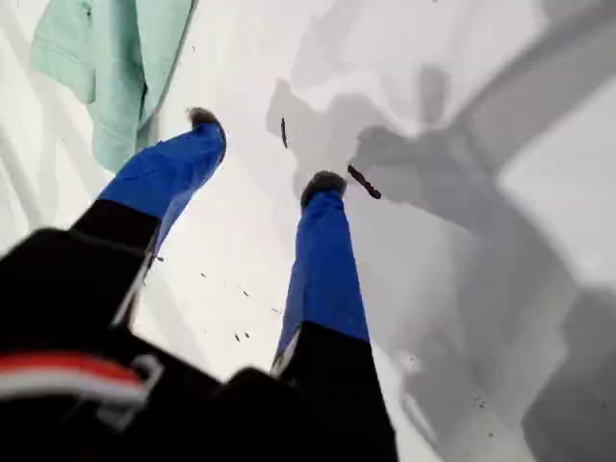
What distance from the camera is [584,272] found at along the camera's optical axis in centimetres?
13.3

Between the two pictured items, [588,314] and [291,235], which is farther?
[291,235]

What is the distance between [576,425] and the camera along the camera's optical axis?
14.7cm

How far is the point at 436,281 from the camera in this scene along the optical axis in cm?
16.6

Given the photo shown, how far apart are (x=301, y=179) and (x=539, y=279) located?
95mm

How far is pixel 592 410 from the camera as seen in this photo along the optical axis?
14.2cm

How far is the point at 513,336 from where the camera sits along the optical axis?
153 mm

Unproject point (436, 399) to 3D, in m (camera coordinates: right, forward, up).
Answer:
(0.050, 0.181, -0.064)

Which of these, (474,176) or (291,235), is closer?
(474,176)

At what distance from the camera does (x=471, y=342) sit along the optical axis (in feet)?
0.537

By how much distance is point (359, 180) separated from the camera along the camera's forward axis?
175mm

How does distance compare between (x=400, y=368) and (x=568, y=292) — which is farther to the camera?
(x=400, y=368)

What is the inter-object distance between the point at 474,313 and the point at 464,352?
1.7 cm

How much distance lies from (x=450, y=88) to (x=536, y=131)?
0.091 ft

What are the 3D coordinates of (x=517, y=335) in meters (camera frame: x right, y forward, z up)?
(0.068, 0.152, -0.033)

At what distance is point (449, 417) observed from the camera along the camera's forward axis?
0.587 ft

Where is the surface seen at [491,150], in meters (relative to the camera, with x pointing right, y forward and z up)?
(0.055, 0.140, 0.024)

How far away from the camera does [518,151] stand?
0.135 metres

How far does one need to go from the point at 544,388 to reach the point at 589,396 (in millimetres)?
13

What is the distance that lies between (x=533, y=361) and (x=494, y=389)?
1.9 cm
